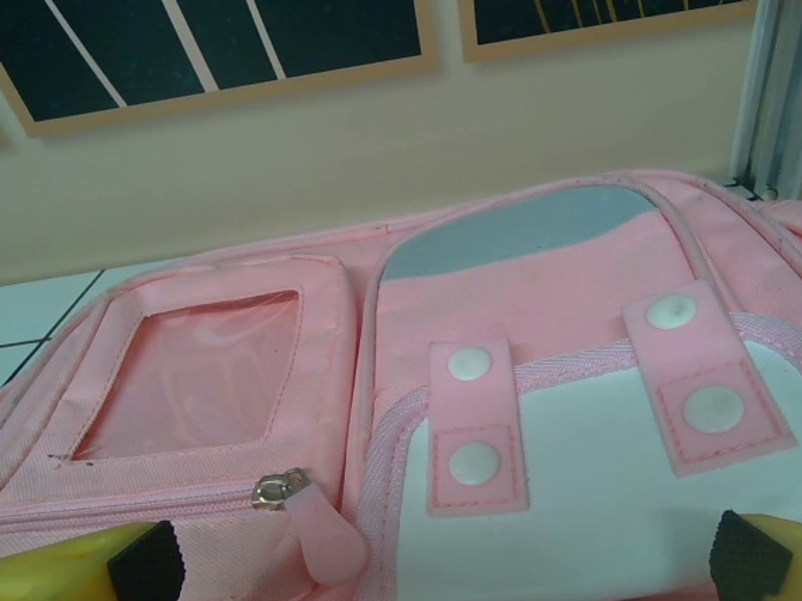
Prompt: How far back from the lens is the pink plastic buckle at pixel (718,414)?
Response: About 12.7 cm.

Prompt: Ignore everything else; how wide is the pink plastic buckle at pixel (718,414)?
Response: Close to 2.5 cm.

